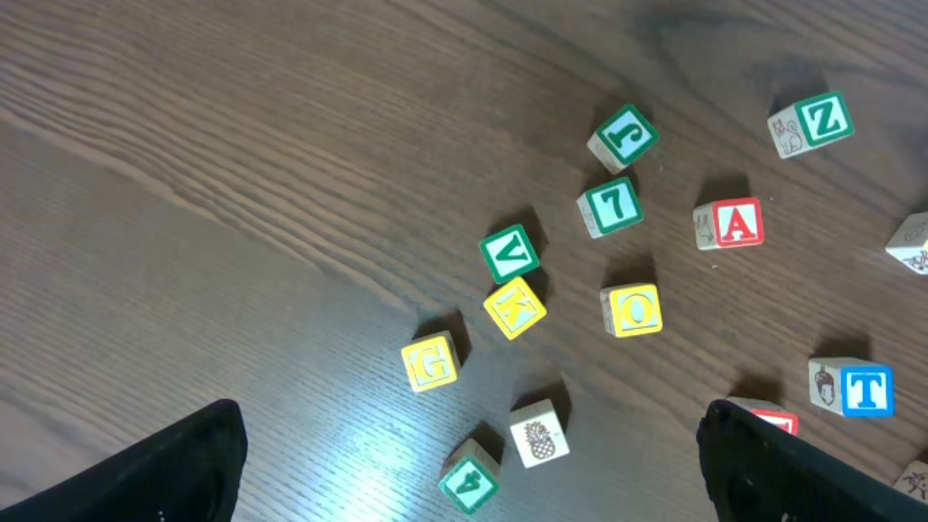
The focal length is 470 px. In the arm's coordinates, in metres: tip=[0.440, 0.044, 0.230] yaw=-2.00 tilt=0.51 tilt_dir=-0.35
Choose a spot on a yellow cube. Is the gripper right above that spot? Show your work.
Yellow cube: at (514, 306)
Where the gripper would land: (479, 326)
Gap right in the picture ≈ 0.022 m
Gap up in the picture ≈ 0.016 m
Picture right, in the arm's axes = (cos(yaw), sin(yaw)) = (cos(-2.00), sin(-2.00)) = (-0.416, -0.909)
Picture up, in the arm's axes = (-sin(yaw), cos(yaw)) = (0.909, -0.416)
Move = gap right × picture right + gap up × picture up = 0.022 × (-0.416, -0.909) + 0.016 × (0.909, -0.416) = (0.005, -0.027) m
Target = tip + move = (0.440, 0.044) + (0.005, -0.027) = (0.445, 0.017) m
Length of the move = √(0.005² + (-0.027)²) = 0.027 m
Lined up (within 0.02 m)? 0.027 ≥ 0.02, so no
